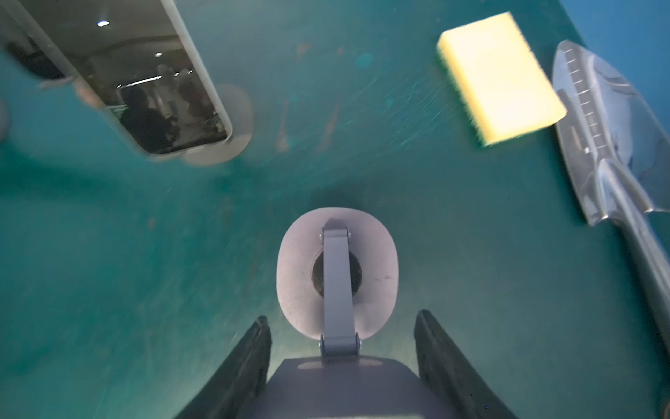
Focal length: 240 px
Question: Check whether the width of the yellow sponge is under 0.04 meters. Reply YES or NO.
Answer: NO

Question: How long is the yellow sponge? No need to be exact.
Answer: 0.12 meters

